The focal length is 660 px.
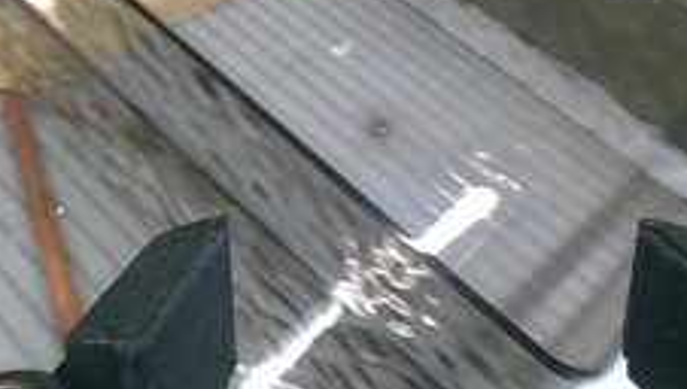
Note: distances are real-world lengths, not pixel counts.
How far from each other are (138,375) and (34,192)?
8.39 inches

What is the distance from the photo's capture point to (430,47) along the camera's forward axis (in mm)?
327

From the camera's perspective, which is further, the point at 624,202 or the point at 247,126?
the point at 624,202

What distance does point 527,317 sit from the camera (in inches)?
9.59

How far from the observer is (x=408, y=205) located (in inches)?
10.66

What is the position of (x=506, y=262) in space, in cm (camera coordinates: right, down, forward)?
(6.4, 2.7, 25.7)

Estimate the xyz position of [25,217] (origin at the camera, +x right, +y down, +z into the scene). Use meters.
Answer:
(-0.120, 0.009, 0.256)

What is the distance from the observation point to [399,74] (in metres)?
0.32

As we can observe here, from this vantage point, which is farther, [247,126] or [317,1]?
[317,1]

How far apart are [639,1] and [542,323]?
139 mm

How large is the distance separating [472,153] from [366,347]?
0.11m

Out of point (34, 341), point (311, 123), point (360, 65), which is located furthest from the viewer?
point (360, 65)

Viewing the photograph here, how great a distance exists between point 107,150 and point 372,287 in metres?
0.11

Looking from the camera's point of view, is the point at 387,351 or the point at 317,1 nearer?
the point at 387,351

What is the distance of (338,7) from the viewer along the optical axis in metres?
0.34

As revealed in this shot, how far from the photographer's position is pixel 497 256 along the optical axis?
10.17 inches

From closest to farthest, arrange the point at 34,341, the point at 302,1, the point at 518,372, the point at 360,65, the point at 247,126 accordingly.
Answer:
1. the point at 518,372
2. the point at 247,126
3. the point at 34,341
4. the point at 360,65
5. the point at 302,1

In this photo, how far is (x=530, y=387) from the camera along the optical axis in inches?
6.52

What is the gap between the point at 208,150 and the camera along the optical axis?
0.24m

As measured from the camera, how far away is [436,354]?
0.650 ft

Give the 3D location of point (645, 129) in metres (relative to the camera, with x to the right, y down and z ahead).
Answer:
(0.138, -0.030, 0.294)

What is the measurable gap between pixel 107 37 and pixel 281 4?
0.11 meters

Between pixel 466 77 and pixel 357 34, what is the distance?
5.8 cm
